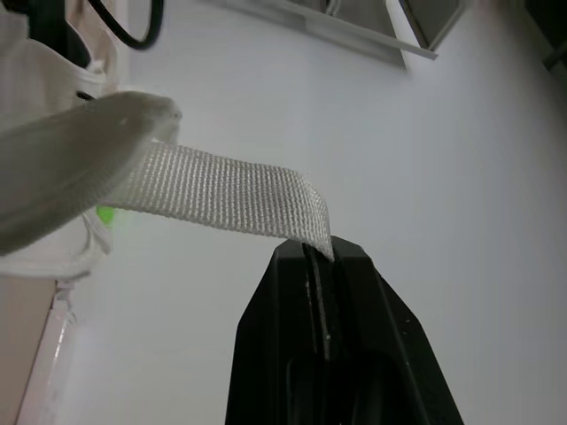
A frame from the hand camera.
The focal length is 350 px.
From the camera, how far is point (136, 190)?
Options: 0.120 metres | 0.078 metres | 0.185 metres | 0.050 metres
Answer:
0.078 metres
Guess how far point (57, 400) is from the lens.
Options: 0.464 metres | 0.878 metres
Answer:
0.464 metres
distance from camera to point (362, 286)?
Options: 0.114 metres | 0.068 metres | 0.024 metres | 0.040 metres
Answer:
0.068 metres
